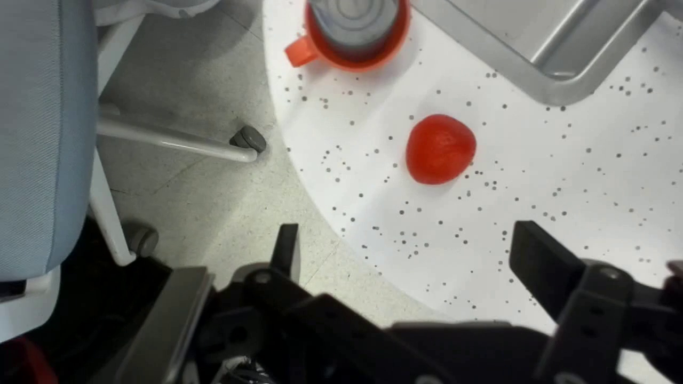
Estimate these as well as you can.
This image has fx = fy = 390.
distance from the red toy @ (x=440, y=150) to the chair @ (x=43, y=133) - 401 mm.
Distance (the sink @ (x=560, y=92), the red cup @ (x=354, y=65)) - 133 mm.
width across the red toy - 42 mm.
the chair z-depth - 401 mm.
